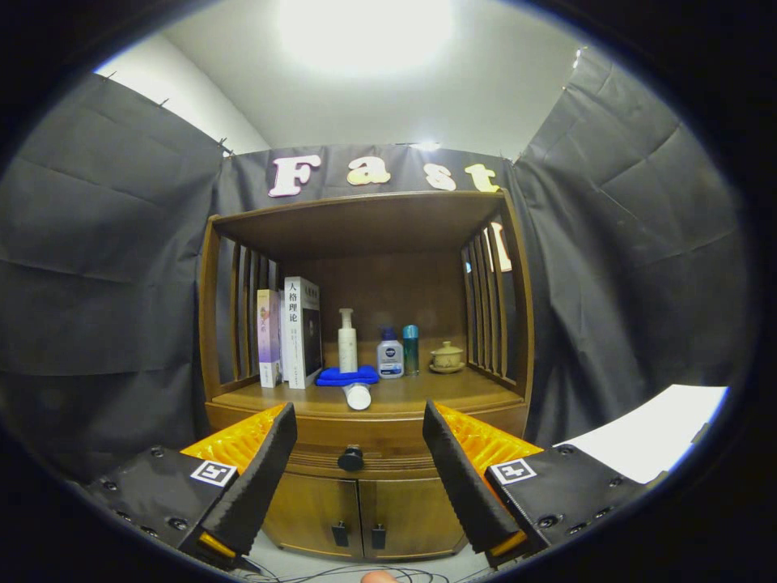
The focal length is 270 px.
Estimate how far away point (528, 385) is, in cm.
33.5
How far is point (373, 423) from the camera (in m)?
0.35
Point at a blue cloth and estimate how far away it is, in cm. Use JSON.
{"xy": [330, 379], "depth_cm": 54.9}
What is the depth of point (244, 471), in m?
0.07
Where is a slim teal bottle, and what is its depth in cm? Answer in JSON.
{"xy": [409, 333], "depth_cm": 61.4}
